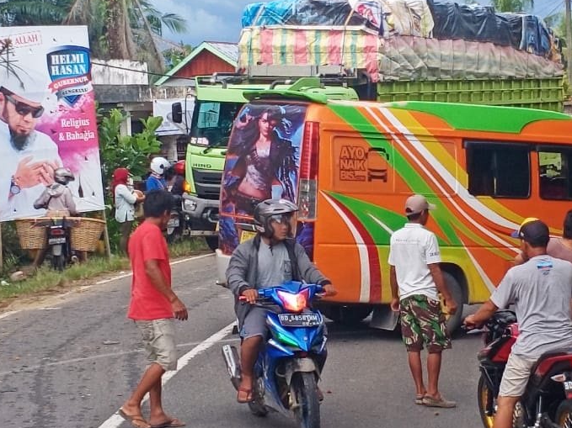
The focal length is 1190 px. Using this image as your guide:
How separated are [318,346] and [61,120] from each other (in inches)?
431

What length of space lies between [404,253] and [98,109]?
17.1 meters

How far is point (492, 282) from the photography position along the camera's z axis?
43.4 feet

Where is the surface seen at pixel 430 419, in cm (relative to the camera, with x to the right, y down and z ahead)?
(112, 159, 917)

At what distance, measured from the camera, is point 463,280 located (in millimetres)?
13089

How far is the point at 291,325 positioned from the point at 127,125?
21.9 meters

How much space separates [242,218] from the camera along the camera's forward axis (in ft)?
41.3

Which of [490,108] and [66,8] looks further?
[66,8]

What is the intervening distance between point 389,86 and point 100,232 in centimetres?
541

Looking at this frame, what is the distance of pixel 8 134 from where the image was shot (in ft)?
59.3

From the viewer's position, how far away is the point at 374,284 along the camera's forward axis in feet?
40.9

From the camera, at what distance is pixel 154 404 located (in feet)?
28.7

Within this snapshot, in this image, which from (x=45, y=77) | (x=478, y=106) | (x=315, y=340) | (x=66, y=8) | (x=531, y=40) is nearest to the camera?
(x=315, y=340)

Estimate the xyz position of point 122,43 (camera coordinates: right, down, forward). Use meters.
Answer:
(-5.30, -5.56, 39.09)

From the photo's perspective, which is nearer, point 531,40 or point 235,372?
point 235,372

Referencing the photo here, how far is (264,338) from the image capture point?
27.9 ft

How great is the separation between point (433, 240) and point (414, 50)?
11440 mm

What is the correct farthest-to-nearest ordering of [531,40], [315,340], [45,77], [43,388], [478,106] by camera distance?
[531,40] > [45,77] > [478,106] > [43,388] > [315,340]

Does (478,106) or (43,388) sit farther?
(478,106)

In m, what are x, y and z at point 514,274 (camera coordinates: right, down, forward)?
(1.43, 0.38, 7.42)

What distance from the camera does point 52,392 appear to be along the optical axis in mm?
10068

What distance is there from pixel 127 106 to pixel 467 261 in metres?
20.7

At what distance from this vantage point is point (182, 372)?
10825mm
